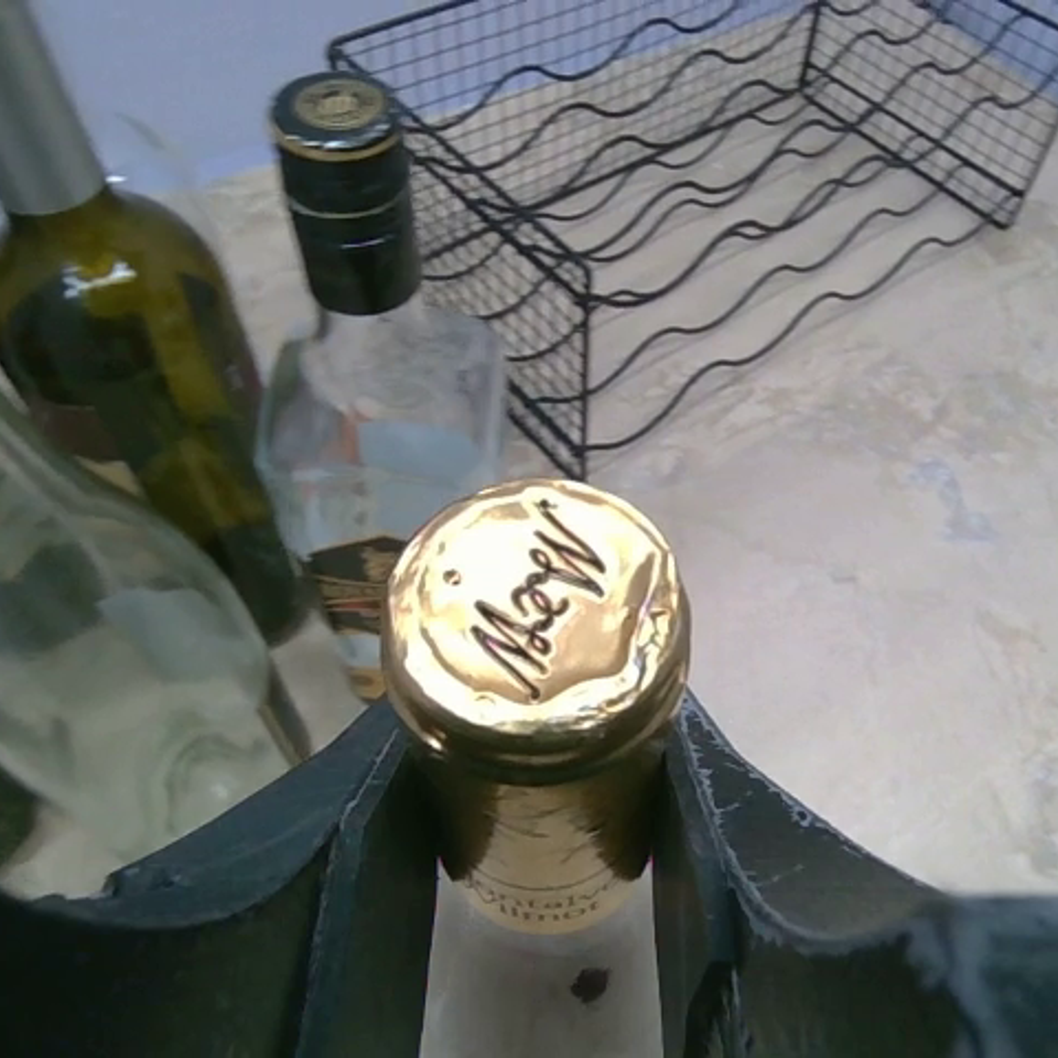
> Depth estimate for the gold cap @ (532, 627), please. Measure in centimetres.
9.8 centimetres.
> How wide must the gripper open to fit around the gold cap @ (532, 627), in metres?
0.032 metres.
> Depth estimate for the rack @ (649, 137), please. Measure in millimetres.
661 millimetres.
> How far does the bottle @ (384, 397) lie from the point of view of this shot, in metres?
0.249 metres.
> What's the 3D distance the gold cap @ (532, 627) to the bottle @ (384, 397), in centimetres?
16.5 centimetres.
